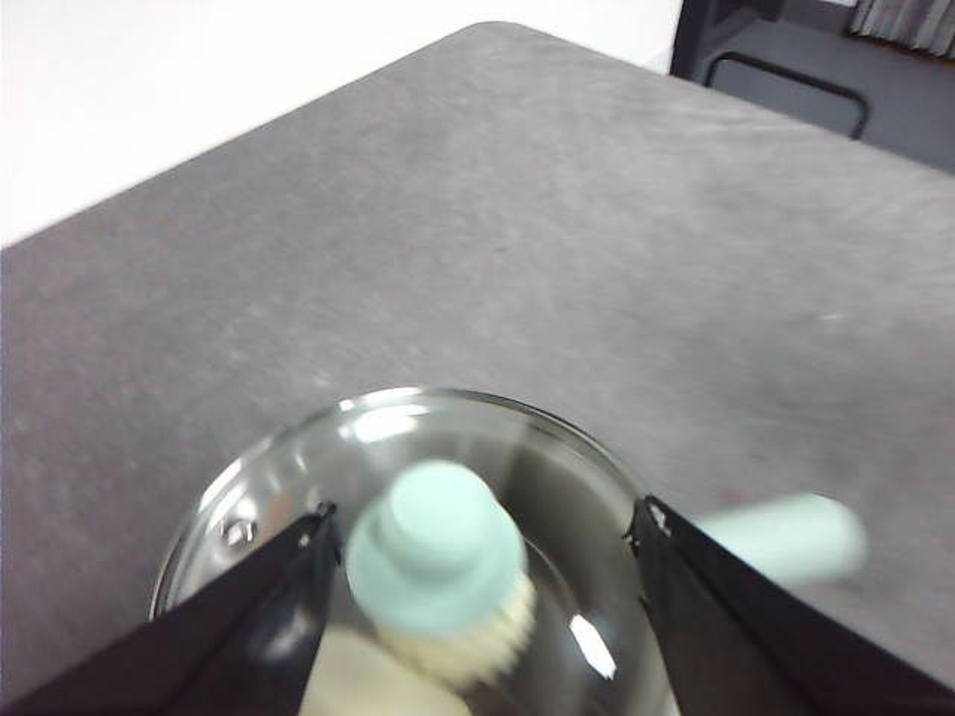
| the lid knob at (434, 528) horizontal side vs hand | left |
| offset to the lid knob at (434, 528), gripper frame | left: 0.015 m, down: 0.030 m and forward: 0.042 m |
